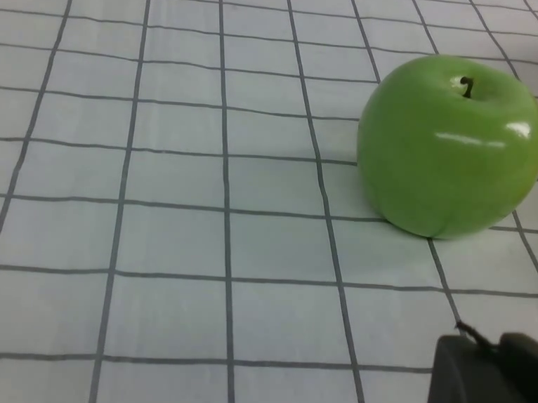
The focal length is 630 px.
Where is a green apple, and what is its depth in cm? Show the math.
Position in the image: (452, 123)
Edge pixels: (360, 119), (536, 178)
Span in the image = √((536 − 360)² + (178 − 119)²) = 186 px
Actual span ≈ 7.6 cm
Depth = focal length × actual span ÷ span in the image = 630 × 7.6 ÷ 186 = 25.7 cm
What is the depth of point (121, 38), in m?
0.38
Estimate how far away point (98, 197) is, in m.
0.28
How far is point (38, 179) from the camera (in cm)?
28.7
